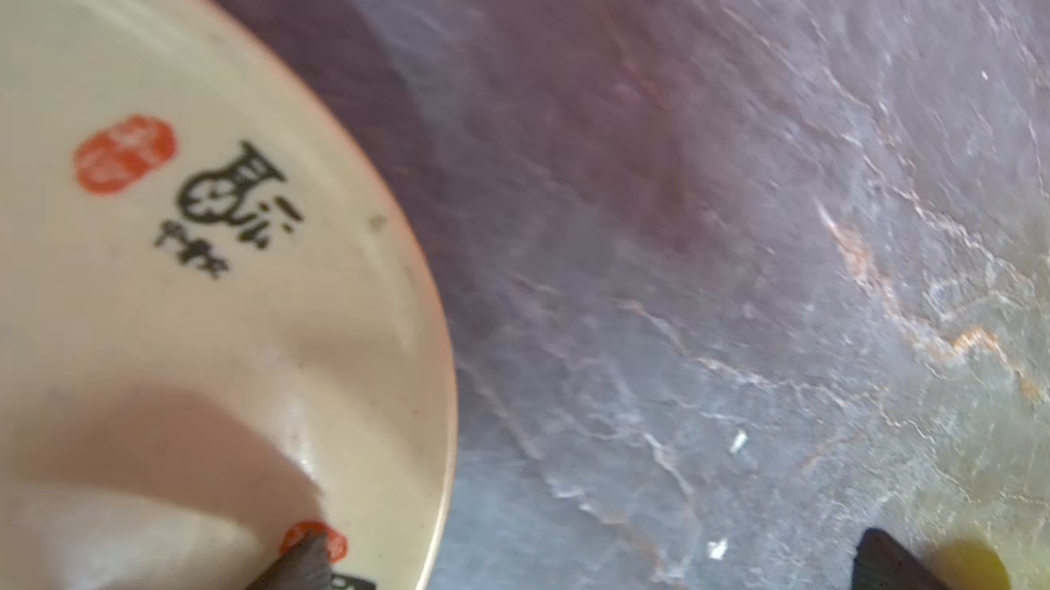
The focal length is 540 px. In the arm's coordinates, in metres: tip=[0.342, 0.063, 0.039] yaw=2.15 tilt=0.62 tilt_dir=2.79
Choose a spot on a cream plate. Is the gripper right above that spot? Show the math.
Cream plate: pixel (42, 279)
Going straight down, the gripper lands at: (529, 484)
Error right in the image ≈ -0.073 m
Error up in the image ≈ 0.050 m
Image right, in the arm's axes = (cos(yaw), sin(yaw)) = (cos(2.15), sin(2.15)) = (-0.547, 0.837)
Image up, in the arm's axes = (-sin(yaw), cos(yaw)) = (-0.837, -0.547)
Move = error right * image right + error up * image up = -0.073 * (-0.547, 0.837) + 0.050 * (-0.837, -0.547) = (-0.002, -0.088) m
Goal = tip + move = (0.342, 0.063) + (-0.002, -0.088) = (0.340, -0.025) m
Length of the move = sqrt((-0.002)^2 + (-0.088)^2) = 0.088 m
Lined up (within 0.02 m)? 0.088 >= 0.02, so no
